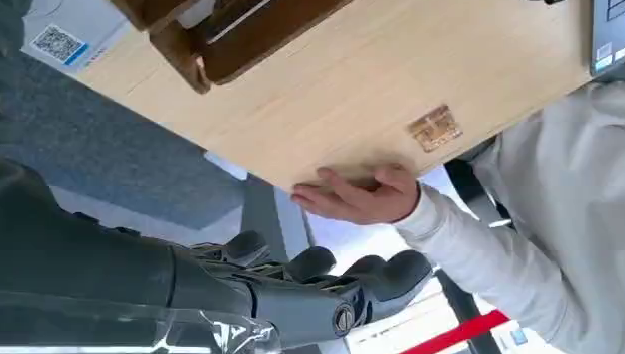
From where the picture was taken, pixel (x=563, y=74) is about 524 mm away.
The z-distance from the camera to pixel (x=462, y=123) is 546 mm.
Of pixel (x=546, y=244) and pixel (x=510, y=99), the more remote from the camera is pixel (x=546, y=244).
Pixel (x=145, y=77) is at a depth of 342 mm.
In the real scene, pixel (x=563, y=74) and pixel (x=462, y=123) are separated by 132 mm, point to point.
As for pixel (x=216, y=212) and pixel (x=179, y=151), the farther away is pixel (x=216, y=212).
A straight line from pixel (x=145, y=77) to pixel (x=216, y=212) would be 1742 mm long.
